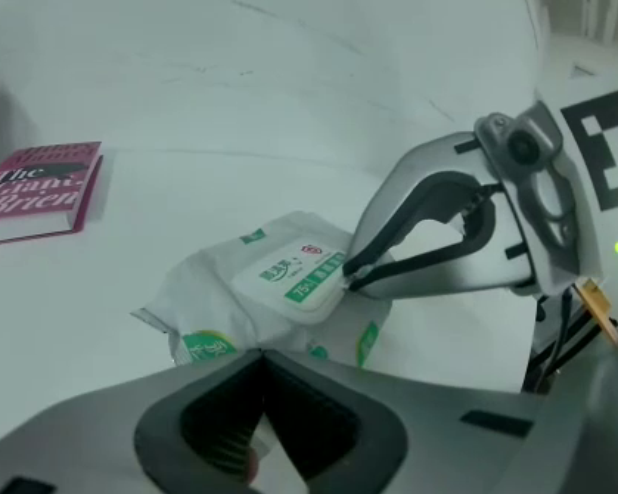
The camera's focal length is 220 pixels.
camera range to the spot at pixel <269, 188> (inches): 14
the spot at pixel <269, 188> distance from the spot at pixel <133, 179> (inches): 9
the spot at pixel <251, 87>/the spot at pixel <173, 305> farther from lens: spot at pixel <251, 87>
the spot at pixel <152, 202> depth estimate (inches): 9
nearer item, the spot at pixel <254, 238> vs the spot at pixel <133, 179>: spot at pixel <254, 238>
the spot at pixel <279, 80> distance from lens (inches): 16
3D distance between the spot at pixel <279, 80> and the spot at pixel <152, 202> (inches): 15
